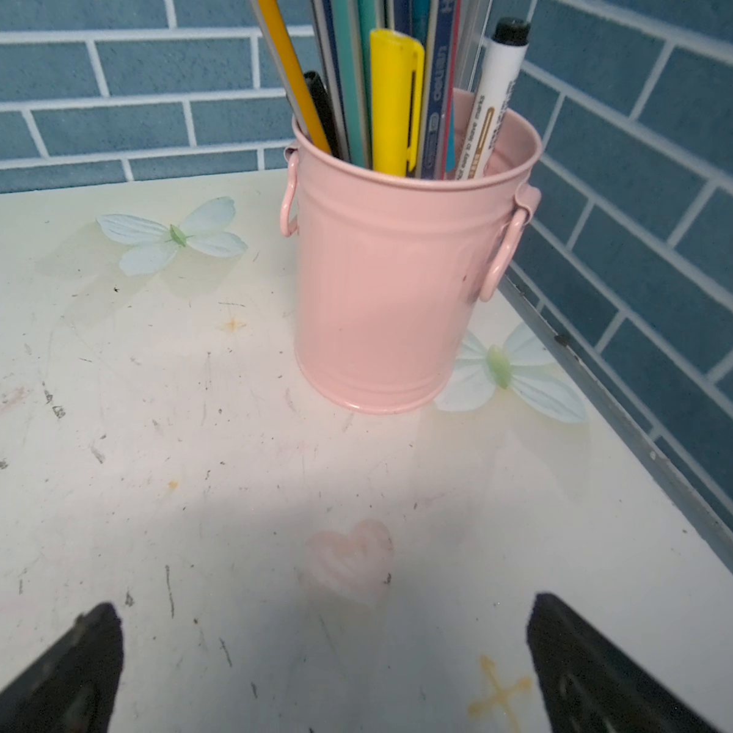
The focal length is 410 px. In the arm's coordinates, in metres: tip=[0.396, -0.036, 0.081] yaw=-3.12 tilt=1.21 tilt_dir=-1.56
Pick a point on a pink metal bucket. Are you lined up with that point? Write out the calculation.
Pink metal bucket: at (394, 272)
Where the gripper would land if lowered vertically: (311, 676)
Offset right in the image ~ 0.029 m
Offset up in the image ~ 0.108 m
Image right, in the arm's axes = (cos(yaw), sin(yaw)) = (cos(-3.12), sin(-3.12)) = (-1.000, -0.022)
Image up, in the arm's axes = (-sin(yaw), cos(yaw)) = (0.022, -1.000)
Move = offset right * image right + offset up * image up = 0.029 * (-1.000, -0.022) + 0.108 * (0.022, -1.000) = (-0.027, -0.109) m
New position = tip + move = (0.396, -0.036) + (-0.027, -0.109) = (0.369, -0.145) m
Distance to move = sqrt((-0.027)**2 + (-0.109)**2) = 0.112 m
Lined up (within 0.02 m)? 0.112 >= 0.02, so no
